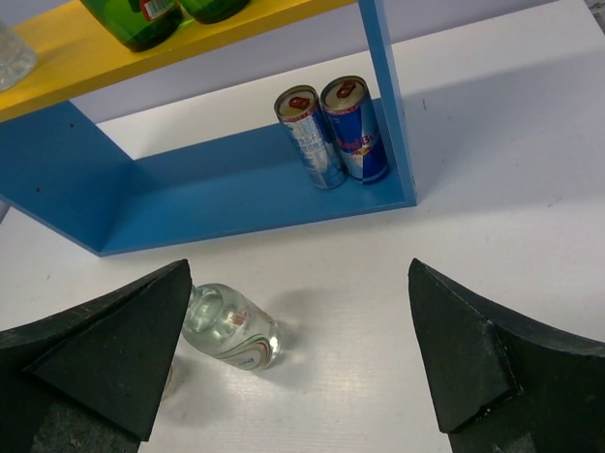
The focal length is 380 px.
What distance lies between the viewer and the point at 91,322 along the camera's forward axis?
8.8 centimetres

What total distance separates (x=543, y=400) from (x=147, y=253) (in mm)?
600

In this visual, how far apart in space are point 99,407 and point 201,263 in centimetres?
46.2

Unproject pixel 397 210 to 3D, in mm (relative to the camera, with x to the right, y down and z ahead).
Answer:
(118, -20, 473)

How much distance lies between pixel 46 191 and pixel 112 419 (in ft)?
1.841

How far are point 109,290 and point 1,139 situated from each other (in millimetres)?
246

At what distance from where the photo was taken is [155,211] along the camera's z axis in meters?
0.622

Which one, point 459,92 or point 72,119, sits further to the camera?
point 72,119

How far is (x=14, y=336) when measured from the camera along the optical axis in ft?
0.257

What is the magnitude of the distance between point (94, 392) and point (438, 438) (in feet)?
1.104

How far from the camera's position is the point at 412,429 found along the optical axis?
13.64 inches

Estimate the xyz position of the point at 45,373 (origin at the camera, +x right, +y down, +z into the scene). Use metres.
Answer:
(-0.048, 0.028, 0.072)

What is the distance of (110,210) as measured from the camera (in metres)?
0.651

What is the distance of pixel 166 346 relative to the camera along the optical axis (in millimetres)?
128

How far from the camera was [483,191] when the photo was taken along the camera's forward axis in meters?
0.444

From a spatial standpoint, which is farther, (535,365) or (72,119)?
(72,119)

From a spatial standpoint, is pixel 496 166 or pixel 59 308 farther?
pixel 59 308

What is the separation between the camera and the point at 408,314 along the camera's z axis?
40.2cm

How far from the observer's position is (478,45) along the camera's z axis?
573mm

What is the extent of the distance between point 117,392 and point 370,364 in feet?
1.083

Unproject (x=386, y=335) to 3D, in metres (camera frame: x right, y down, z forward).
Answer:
(0.089, 0.115, 0.399)

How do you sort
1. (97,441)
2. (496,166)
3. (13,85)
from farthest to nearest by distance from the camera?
(496,166), (13,85), (97,441)

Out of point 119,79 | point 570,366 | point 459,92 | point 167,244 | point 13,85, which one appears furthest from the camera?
point 167,244
